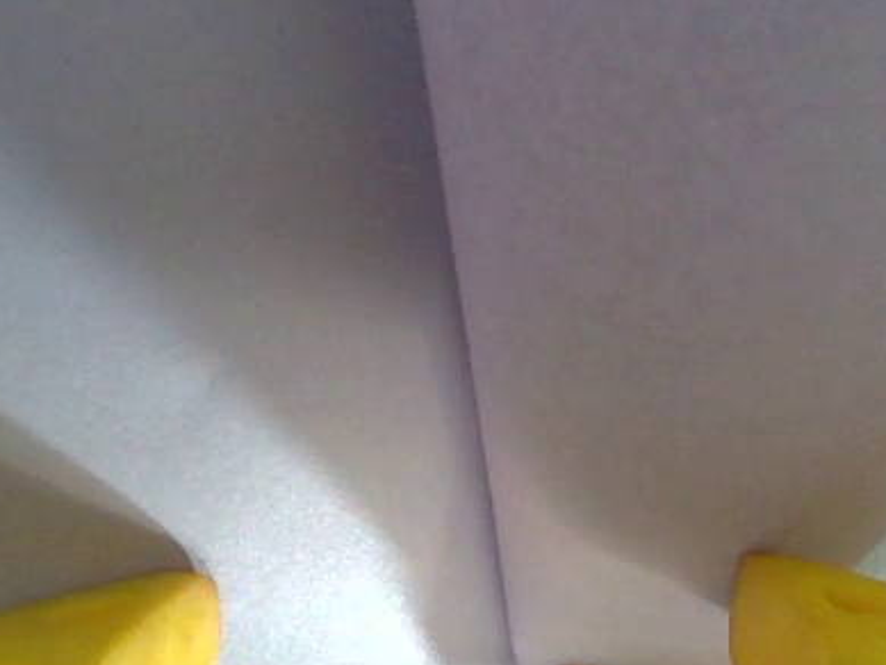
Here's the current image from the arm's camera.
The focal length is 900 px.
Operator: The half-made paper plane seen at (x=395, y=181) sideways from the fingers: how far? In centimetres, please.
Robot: left: 0.6 cm
